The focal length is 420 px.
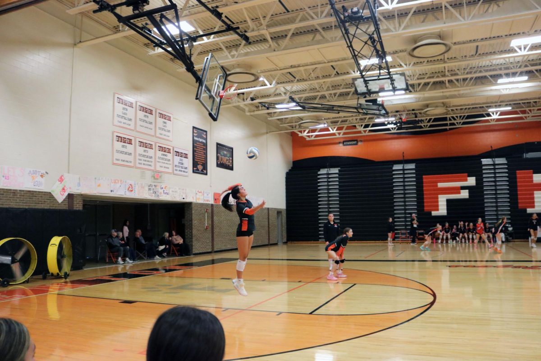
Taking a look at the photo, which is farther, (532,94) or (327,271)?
(532,94)

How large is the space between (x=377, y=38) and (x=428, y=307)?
8.72m

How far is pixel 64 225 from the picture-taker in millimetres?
10812

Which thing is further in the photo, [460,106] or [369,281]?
[460,106]

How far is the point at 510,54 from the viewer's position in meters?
13.0

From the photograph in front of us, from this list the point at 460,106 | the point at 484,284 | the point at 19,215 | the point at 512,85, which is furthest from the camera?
the point at 460,106

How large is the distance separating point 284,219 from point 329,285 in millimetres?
16818

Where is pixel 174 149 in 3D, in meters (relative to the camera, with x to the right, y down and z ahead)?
(-3.50, -1.14, 15.28)

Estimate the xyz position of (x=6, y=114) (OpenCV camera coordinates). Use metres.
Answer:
(-6.13, -1.53, 9.71)

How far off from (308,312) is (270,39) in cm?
877

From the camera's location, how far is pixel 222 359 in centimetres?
111

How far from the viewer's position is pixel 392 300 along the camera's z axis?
6484 millimetres

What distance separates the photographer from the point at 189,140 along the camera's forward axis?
16.2 metres

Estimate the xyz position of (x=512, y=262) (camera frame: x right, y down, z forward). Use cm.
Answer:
(664, 225, 1148)

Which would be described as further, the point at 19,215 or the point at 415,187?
the point at 415,187

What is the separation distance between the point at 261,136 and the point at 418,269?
1346cm

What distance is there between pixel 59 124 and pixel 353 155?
58.7 feet

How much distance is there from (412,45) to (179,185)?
9.20m

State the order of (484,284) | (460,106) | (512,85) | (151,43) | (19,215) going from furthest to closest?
(460,106) → (512,85) → (151,43) → (19,215) → (484,284)

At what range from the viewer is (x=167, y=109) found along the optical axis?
1509 centimetres

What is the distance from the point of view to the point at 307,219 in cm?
2488

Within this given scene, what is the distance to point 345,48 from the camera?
13.0 metres

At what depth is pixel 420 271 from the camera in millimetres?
9906
